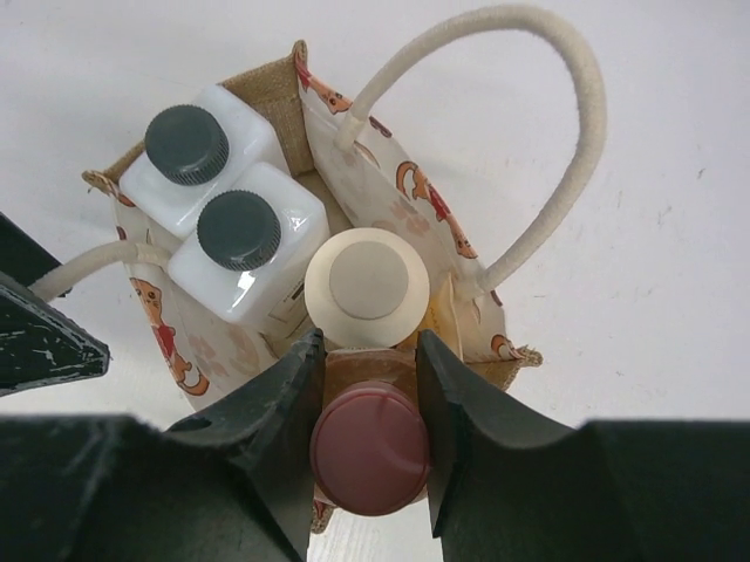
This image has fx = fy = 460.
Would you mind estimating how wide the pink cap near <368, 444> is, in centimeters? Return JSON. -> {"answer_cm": 2.8}
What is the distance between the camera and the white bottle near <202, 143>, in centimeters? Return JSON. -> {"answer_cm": 20.8}
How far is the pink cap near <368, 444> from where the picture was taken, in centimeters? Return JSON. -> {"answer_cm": 10.7}
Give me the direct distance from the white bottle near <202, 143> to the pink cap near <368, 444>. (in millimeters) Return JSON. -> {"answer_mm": 164}
